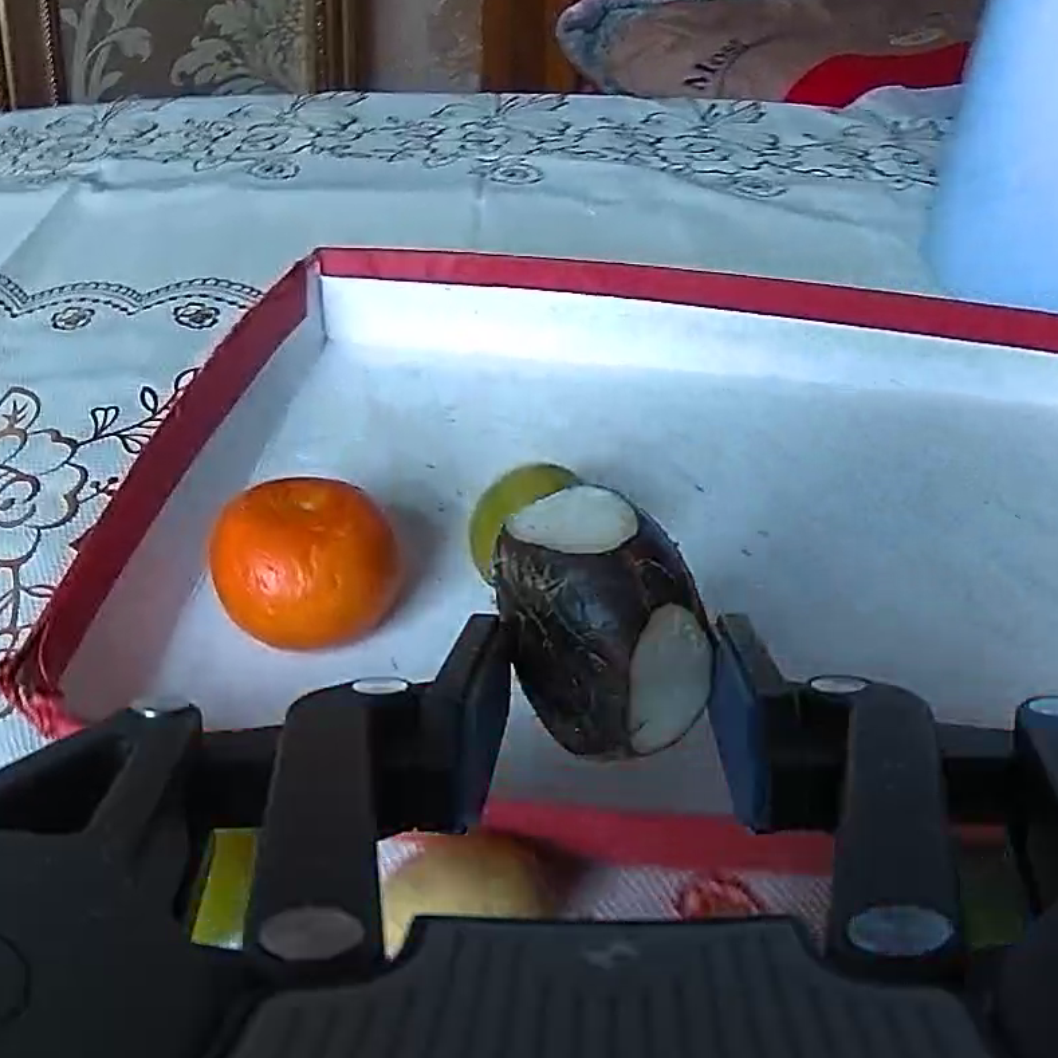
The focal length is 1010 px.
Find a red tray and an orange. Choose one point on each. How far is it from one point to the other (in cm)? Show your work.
Red tray: at (889, 306), depth ≈ 31.6 cm
Orange: at (305, 562), depth ≈ 20.7 cm
Gap across the image ≈ 16.9 cm
Depth gap = 31.6 − 20.7 = 10.9 cm
Total distance = √(gap across the image² + depth gap²) = √(16.9² + 10.9²) = 20.1 cm
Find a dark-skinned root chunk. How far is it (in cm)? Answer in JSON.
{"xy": [604, 637], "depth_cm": 13.5}
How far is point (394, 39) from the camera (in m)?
1.110
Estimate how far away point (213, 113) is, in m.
0.534
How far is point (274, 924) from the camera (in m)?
0.061
